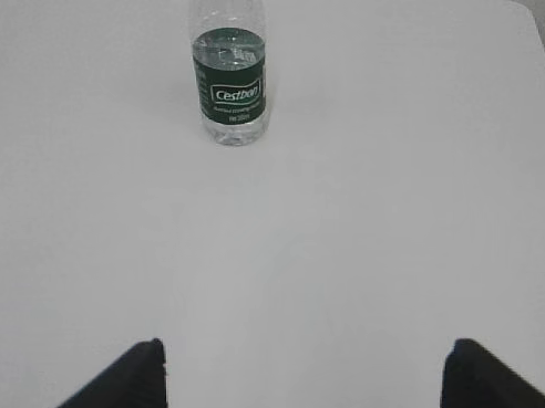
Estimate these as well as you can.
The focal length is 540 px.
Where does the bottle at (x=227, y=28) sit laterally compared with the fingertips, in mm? 48mm left
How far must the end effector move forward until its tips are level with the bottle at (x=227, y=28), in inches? Approx. 13.2in
